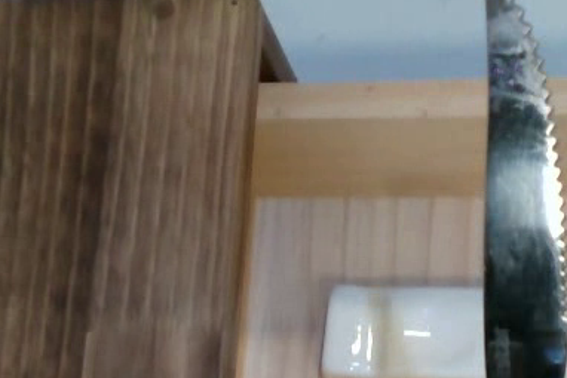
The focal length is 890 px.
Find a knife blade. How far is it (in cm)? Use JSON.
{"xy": [526, 258], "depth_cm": 16.1}
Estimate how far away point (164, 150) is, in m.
0.325
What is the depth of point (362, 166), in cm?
39.3
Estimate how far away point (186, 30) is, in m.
0.335
